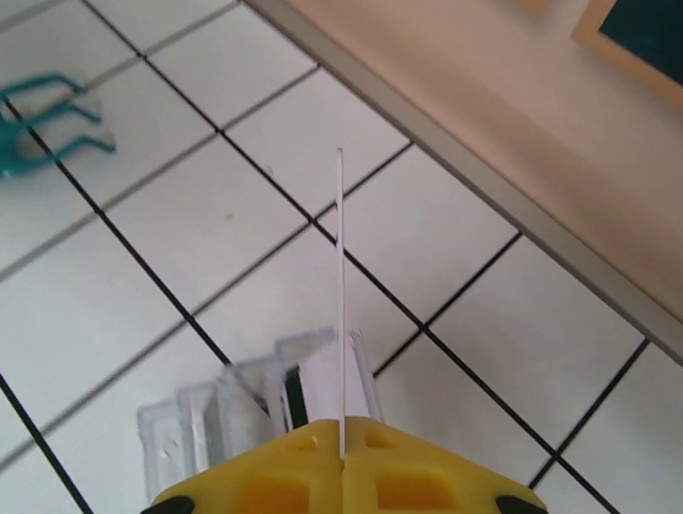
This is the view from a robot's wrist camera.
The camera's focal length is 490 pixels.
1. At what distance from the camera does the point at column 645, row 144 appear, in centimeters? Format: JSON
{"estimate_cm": 27}
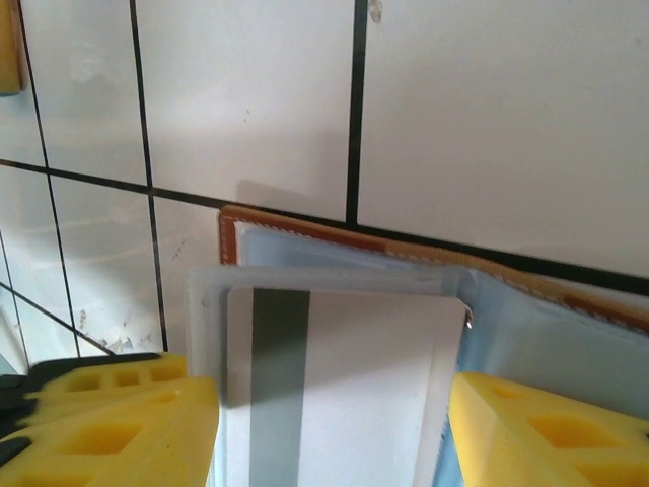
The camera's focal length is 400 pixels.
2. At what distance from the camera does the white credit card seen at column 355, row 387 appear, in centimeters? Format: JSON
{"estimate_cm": 10}
